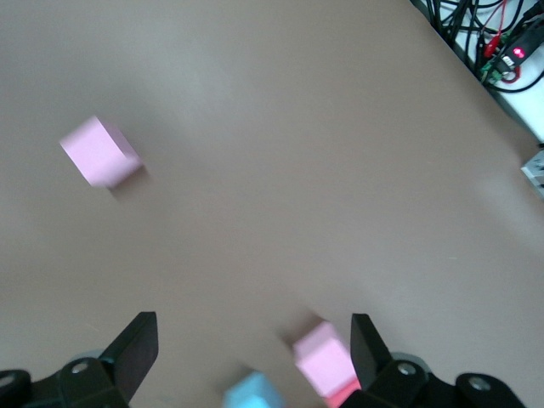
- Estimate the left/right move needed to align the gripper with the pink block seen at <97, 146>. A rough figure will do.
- Roughly 23 centimeters to the left.
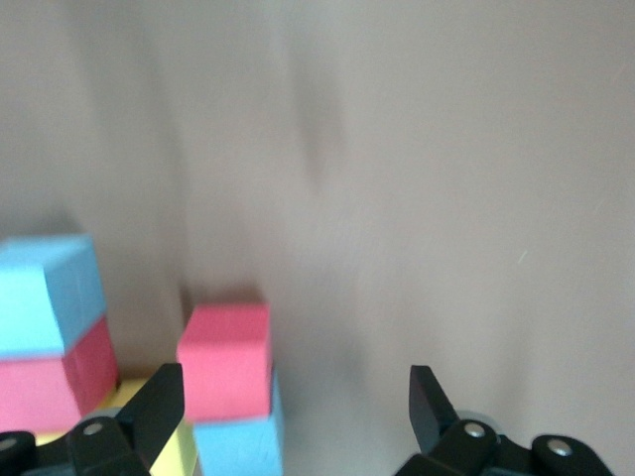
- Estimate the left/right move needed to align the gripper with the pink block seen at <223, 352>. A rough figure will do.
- Roughly 5 centimeters to the left.
